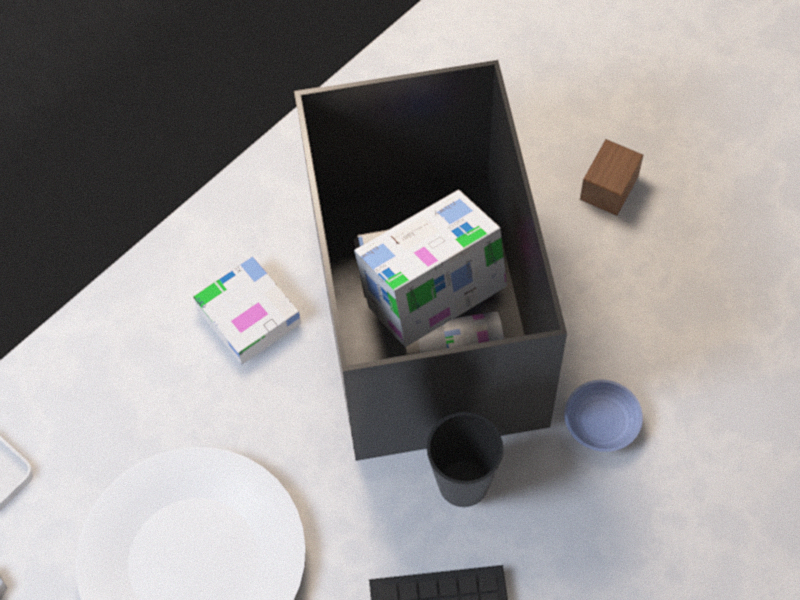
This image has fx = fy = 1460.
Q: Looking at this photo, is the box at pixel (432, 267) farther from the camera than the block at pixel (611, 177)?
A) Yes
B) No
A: B
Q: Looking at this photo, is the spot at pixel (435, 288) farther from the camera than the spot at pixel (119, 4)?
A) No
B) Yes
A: A
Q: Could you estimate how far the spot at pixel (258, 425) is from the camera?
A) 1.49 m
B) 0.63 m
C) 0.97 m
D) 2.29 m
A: A
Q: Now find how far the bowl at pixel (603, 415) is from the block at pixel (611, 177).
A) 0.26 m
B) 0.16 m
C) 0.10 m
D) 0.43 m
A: A
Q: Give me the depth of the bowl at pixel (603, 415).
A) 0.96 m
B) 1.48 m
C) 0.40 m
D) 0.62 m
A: B
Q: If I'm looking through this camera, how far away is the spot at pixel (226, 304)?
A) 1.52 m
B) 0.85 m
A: A
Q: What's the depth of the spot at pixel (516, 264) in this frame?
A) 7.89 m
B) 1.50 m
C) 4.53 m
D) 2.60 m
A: B
